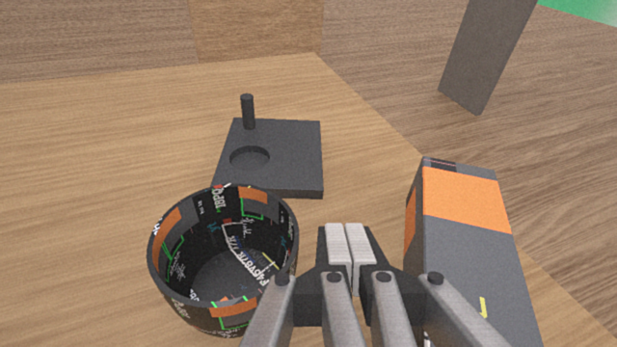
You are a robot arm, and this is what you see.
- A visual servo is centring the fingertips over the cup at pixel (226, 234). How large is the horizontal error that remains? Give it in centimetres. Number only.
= 5
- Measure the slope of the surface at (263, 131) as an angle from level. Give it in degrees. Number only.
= 0
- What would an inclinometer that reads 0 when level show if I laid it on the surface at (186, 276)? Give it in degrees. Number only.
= 75
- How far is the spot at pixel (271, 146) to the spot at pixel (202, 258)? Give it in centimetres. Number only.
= 10
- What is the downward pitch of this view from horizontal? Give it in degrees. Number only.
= 42
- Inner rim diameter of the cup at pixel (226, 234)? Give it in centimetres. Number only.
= 6
